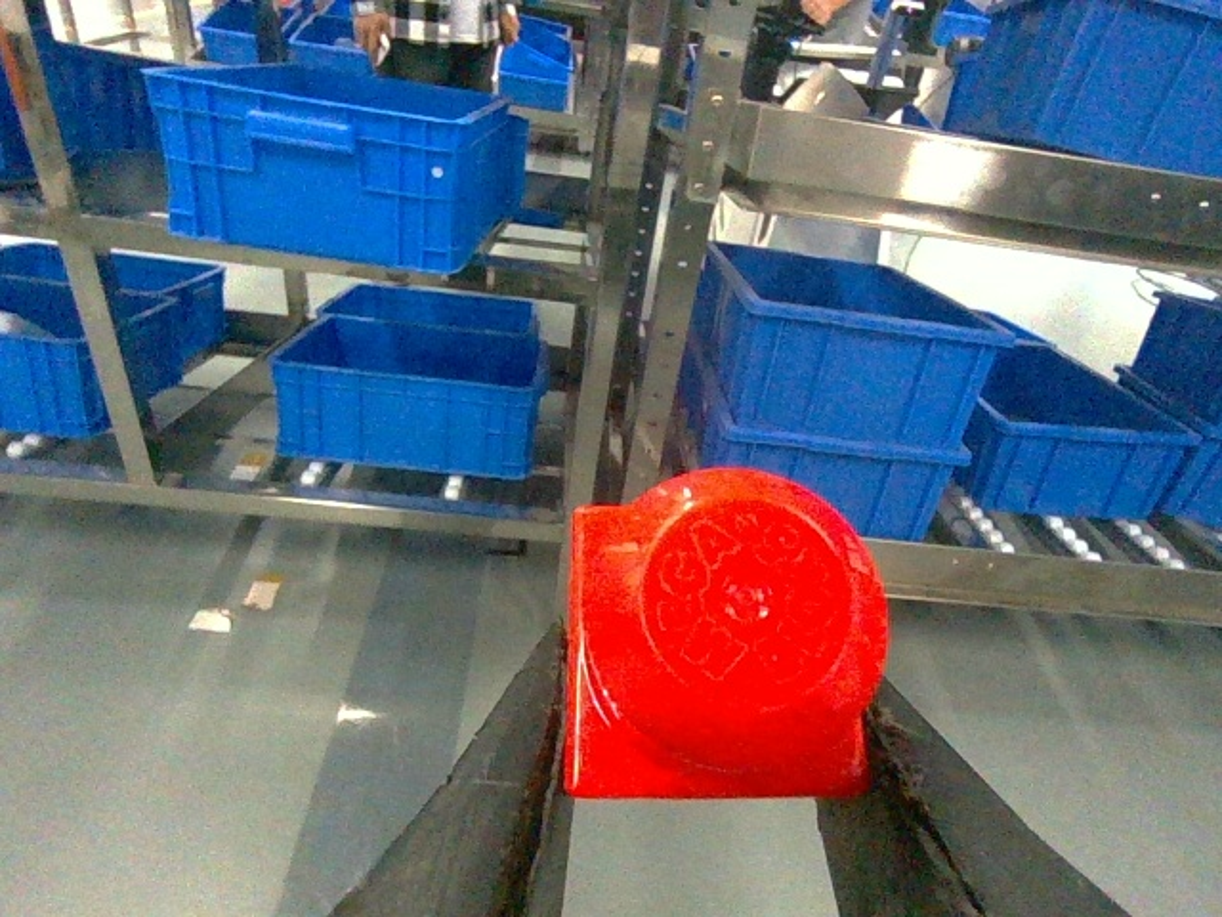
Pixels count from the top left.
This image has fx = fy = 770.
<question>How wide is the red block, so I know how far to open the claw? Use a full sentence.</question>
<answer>The red block measures 0.033m across.</answer>
